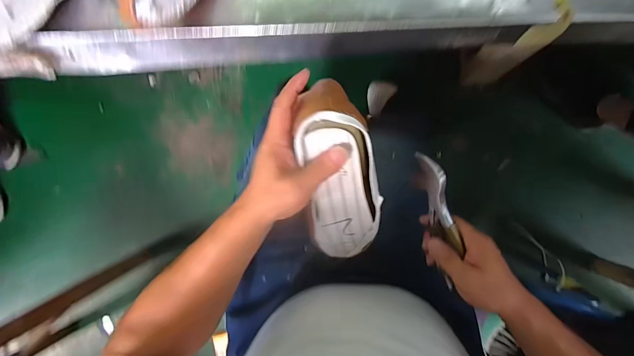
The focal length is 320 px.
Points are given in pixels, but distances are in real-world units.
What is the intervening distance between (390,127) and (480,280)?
0.637 meters

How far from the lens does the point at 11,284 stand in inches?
47.08

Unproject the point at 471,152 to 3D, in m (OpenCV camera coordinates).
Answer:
(0.496, -0.083, 0.997)

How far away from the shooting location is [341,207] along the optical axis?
1.172 feet

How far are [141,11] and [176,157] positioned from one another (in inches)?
34.11

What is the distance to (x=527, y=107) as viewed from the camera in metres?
1.069

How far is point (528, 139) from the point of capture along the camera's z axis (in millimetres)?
1093

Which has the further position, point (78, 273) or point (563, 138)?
point (78, 273)

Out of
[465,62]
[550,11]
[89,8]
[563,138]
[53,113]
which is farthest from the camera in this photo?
[53,113]

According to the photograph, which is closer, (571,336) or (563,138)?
(571,336)

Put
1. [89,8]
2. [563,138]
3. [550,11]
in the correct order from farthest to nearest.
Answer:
[563,138]
[89,8]
[550,11]

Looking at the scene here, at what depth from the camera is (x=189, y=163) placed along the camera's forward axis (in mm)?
1131

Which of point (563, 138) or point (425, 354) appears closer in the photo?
point (425, 354)

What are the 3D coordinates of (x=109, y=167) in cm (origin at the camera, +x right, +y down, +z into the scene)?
(-71.5, -3.7, 116.3)

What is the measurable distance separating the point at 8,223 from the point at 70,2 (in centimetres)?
119.2

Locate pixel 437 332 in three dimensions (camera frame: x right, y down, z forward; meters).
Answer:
(0.148, 0.188, 0.389)

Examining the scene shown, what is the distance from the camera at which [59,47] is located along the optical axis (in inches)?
16.67

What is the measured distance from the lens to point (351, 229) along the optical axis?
386mm

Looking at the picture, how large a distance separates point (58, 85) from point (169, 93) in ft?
1.185

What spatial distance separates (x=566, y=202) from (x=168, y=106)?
1.415 metres

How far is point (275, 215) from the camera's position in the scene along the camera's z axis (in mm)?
317

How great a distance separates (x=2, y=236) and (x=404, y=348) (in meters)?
1.474

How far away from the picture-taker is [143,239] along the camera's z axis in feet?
3.799
